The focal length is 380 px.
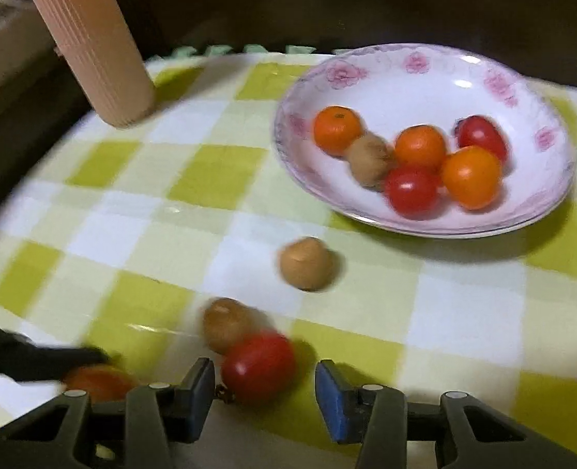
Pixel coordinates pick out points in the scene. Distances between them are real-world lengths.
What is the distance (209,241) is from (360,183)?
0.300 ft

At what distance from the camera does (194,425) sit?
0.093 m

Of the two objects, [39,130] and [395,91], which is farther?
[39,130]

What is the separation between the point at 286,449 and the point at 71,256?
18.8 centimetres

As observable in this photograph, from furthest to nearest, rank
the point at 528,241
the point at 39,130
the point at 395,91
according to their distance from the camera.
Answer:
the point at 39,130 → the point at 395,91 → the point at 528,241

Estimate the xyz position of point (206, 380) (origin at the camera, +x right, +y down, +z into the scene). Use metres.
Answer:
(-0.026, 0.047, 0.116)

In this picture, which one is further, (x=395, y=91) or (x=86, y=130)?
(x=86, y=130)

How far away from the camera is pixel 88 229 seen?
245 millimetres

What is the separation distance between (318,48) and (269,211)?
0.204 m

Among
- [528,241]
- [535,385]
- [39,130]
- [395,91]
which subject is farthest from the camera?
[39,130]

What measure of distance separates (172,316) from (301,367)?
0.244ft

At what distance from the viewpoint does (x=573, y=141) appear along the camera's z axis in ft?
0.711

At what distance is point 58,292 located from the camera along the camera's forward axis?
0.707 feet

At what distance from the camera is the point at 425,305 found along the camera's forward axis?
17.5 centimetres

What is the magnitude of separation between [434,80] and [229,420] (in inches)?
10.24

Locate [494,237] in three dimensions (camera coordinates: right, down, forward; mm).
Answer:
(112, -1, 189)

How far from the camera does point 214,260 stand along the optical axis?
0.696 ft

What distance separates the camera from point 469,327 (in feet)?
0.537

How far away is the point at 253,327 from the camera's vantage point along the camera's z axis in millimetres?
183

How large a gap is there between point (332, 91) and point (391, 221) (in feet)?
0.400

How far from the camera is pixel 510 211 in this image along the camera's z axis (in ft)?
0.580

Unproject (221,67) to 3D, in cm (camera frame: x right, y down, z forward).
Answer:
(-6.2, -16.3, 34.6)

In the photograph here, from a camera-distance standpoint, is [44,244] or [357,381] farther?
[44,244]
